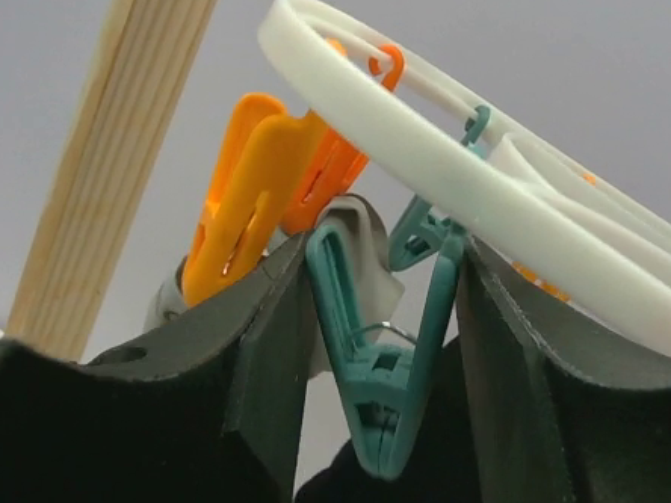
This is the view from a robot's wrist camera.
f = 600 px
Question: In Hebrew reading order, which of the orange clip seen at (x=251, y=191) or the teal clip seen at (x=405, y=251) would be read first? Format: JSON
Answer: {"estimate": "the teal clip"}

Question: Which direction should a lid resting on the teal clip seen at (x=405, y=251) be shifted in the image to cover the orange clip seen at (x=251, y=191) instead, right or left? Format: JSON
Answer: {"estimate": "left"}

